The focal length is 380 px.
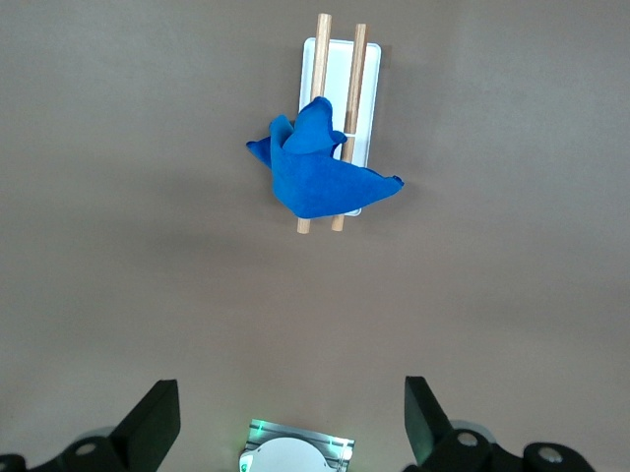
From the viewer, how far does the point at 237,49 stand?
53.4cm

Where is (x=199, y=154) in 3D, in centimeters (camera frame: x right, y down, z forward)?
(-18.0, -13.0, 57.8)

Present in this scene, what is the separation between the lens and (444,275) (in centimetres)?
60.1

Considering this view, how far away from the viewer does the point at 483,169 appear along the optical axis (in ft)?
1.810

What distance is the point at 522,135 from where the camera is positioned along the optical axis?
21.06 inches

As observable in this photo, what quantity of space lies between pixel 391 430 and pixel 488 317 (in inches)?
10.79

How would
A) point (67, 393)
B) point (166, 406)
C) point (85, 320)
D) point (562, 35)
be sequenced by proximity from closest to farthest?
point (166, 406) → point (562, 35) → point (85, 320) → point (67, 393)

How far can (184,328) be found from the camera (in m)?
0.663

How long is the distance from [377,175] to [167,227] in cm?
35.3

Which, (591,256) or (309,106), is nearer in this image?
(309,106)

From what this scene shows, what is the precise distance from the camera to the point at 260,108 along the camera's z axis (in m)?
0.553

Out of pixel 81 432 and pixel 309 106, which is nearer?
pixel 309 106

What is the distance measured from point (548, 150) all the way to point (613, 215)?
14.1 cm

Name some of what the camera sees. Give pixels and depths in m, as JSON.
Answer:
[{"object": "towel", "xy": [320, 172], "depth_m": 0.434}, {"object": "rack", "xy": [335, 88], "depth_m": 0.504}]

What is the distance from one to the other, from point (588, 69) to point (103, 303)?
2.706 ft

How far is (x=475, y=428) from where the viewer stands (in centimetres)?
67.3

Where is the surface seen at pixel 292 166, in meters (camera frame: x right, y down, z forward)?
(-0.029, -0.084, 0.435)

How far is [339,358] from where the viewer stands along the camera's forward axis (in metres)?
0.657
